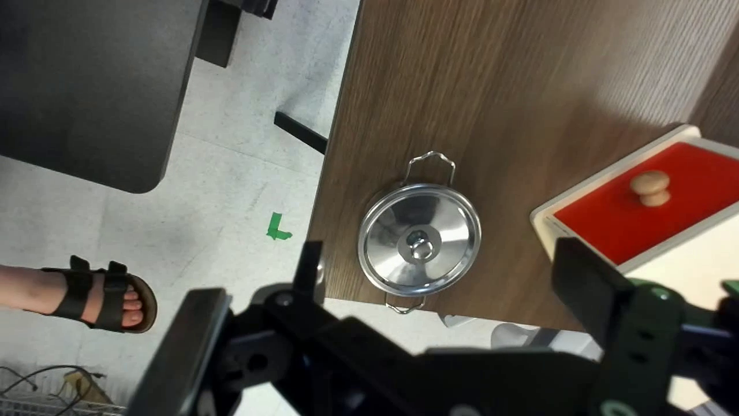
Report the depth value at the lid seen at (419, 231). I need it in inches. Maybe 12.6 in.
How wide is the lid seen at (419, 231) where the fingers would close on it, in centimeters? About 9.3 cm.
